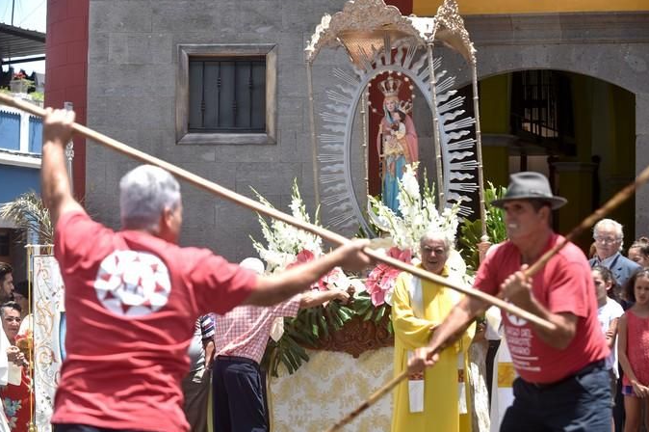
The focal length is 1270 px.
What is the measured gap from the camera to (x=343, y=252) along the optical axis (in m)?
5.31

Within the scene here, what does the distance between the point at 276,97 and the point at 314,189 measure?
1.16 meters

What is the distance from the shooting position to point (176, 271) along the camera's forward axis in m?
4.88

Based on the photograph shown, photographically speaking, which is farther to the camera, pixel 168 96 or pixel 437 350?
pixel 168 96

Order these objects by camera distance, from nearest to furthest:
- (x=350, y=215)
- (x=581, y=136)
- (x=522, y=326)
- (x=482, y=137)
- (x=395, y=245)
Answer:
(x=522, y=326) < (x=395, y=245) < (x=350, y=215) < (x=482, y=137) < (x=581, y=136)

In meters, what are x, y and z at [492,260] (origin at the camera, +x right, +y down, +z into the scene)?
(0.82, 0.22, 6.17)

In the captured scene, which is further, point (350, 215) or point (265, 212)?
point (350, 215)

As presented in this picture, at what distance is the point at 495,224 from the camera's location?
1136 centimetres

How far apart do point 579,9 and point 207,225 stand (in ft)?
15.7

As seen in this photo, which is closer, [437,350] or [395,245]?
[437,350]

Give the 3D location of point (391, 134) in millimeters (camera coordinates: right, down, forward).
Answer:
(620, -753, 11719)

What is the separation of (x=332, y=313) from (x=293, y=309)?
0.90 m

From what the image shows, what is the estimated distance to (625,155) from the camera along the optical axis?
2126 centimetres

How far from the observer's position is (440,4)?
14233 mm

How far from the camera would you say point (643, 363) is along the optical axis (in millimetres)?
9638

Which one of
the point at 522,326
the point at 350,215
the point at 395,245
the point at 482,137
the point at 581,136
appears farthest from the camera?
the point at 581,136

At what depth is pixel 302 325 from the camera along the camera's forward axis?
33.7 feet

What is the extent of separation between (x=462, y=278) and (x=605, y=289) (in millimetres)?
1084

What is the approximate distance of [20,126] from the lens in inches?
1155

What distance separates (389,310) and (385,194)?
1778 millimetres

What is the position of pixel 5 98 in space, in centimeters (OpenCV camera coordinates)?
(-145, -53, 573)

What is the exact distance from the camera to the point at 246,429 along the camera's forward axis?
9314 mm

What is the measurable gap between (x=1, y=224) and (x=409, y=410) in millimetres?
20119
